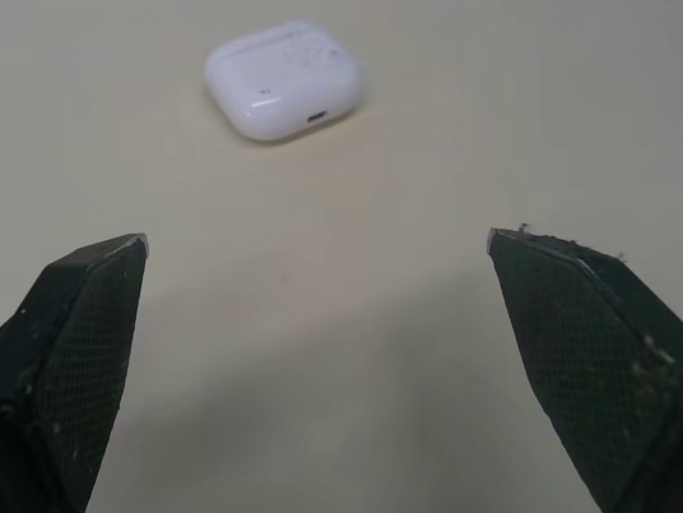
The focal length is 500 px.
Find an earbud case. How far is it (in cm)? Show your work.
Location: (286, 78)
Opposite edges: (218, 105), (351, 53)
Span in the image = sqrt((351 - 218)^2 + (105 - 53)^2) = 143 px
True span ≈ 4.7 cm
Depth = focal length * true span / span in the image = 500 * 4.7 / 143 = 16.4 cm
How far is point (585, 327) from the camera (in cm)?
7.0
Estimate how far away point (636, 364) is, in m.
0.060
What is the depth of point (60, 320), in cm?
6.4
